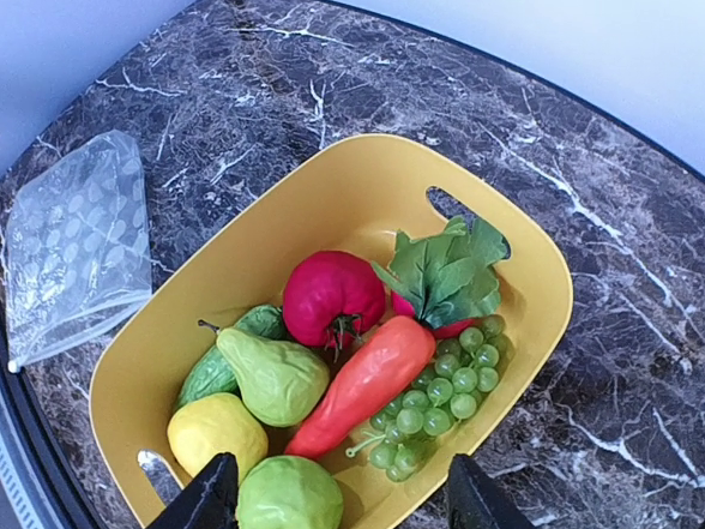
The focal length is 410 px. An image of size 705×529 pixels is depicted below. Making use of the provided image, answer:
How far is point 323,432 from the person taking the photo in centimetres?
27.8

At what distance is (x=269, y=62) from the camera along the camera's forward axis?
54.3 centimetres

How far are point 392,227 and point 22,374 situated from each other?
0.487m

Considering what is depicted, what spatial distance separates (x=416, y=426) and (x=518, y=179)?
269mm

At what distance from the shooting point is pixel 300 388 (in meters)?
0.272

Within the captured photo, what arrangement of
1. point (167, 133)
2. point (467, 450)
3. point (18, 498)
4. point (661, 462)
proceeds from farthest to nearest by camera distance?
1. point (167, 133)
2. point (18, 498)
3. point (661, 462)
4. point (467, 450)

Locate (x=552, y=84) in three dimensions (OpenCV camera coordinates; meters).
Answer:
(0.258, -0.231, 0.454)

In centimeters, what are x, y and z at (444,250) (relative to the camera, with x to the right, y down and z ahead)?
(6.2, -1.0, 27.2)

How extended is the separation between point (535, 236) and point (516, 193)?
15.8 centimetres

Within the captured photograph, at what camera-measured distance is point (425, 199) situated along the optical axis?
0.321 meters

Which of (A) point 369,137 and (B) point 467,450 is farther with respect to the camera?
(A) point 369,137

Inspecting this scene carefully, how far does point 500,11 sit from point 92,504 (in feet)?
2.418

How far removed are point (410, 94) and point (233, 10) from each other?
43.6cm

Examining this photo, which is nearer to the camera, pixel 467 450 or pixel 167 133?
pixel 467 450

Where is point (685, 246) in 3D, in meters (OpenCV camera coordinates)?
(0.345, -0.019, 0.329)

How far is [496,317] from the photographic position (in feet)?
1.062

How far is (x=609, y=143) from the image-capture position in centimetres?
39.4

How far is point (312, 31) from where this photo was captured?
0.562 metres

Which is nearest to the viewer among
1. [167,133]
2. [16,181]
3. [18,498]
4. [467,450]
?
[467,450]

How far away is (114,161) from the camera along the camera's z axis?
1.607ft

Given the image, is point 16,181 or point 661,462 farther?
point 16,181

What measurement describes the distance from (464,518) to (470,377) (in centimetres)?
20.4

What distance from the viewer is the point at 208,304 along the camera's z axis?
30.0 cm
